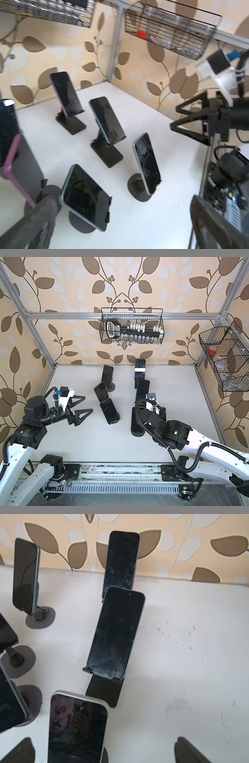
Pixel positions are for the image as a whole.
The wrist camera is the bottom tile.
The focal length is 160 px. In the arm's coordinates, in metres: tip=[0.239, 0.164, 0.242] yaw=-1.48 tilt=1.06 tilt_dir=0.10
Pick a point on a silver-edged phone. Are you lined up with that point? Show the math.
Silver-edged phone: pixel (76, 743)
Going straight down, the gripper lands at: (105, 762)
Offset right in the image ≈ -0.035 m
Offset up in the image ≈ 0.014 m
Image right, in the arm's axes = (cos(yaw), sin(yaw)) = (cos(-1.48), sin(-1.48)) = (0.091, -0.996)
Image up, in the arm's axes = (-sin(yaw), cos(yaw)) = (0.996, 0.091)
Move = offset right × image right + offset up × image up = -0.035 × (0.091, -0.996) + 0.014 × (0.996, 0.091) = (0.011, 0.036) m
Goal = tip + move = (0.239, 0.164) + (0.011, 0.036) = (0.250, 0.200) m
Length of the move = √(0.011² + 0.036²) = 0.038 m
Lined up (within 0.02 m)? 0.038 ≥ 0.02, so no
